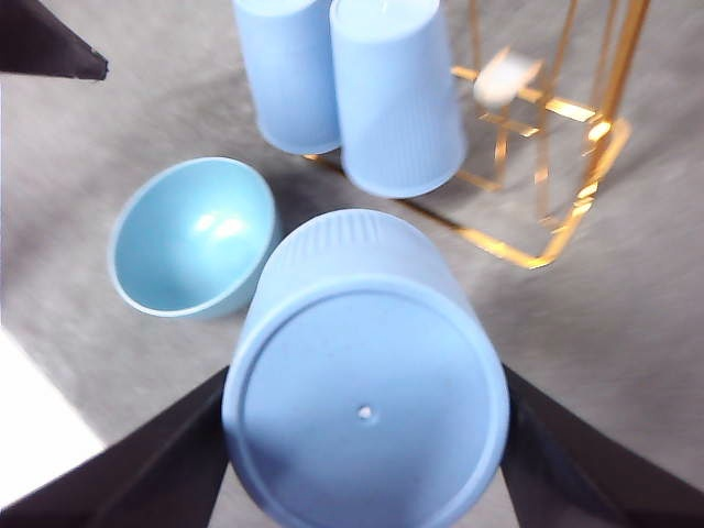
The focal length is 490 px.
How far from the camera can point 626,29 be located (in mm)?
214

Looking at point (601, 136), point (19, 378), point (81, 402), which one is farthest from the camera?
point (19, 378)

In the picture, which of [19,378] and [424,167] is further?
[19,378]

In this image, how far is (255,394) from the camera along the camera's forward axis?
0.09 meters

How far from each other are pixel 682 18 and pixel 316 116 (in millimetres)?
292

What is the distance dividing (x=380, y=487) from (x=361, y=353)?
28mm

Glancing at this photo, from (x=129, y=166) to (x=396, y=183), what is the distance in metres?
0.28

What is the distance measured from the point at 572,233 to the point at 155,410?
30.5cm

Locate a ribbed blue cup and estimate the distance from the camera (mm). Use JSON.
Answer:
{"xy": [363, 375], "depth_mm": 94}

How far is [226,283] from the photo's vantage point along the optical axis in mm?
366

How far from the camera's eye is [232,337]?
35.4 cm

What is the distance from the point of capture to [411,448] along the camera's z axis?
0.10 metres

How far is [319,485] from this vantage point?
3.81 inches

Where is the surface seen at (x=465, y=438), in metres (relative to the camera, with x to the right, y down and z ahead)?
(0.020, 0.034, 0.095)

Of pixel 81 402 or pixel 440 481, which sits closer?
pixel 440 481

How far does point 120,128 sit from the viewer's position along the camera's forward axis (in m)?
0.49

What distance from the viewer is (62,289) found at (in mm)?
414

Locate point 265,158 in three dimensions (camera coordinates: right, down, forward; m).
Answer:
(-0.081, -0.088, 0.422)
